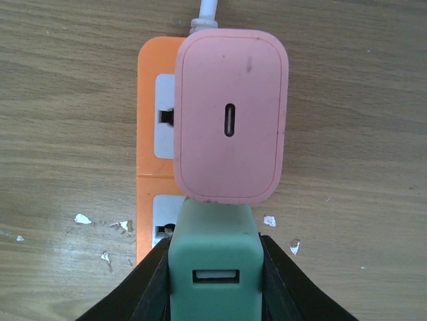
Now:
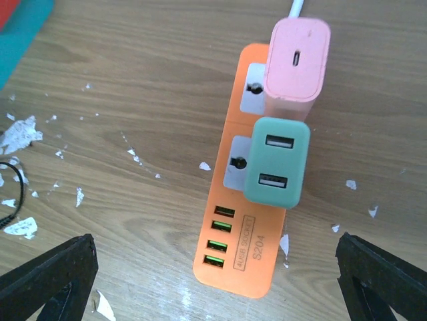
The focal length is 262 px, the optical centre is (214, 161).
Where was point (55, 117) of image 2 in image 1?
out of view
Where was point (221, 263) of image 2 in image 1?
out of view
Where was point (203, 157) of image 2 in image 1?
[78, 207]
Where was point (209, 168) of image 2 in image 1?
[88, 221]
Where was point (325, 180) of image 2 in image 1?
hidden
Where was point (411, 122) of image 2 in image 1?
[339, 137]
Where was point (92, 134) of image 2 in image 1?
out of view
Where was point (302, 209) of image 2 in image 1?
hidden
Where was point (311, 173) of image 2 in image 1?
hidden
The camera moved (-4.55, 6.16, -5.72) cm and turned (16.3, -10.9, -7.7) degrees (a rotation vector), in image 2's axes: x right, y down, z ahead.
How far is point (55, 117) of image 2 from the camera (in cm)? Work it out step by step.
Match in image 1: out of view, so can't triangulate
Depth by eye ≈ 23.2 cm
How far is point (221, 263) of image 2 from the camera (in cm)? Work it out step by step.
Match in image 1: out of view, so can't triangulate
Depth by eye ≈ 16.2 cm
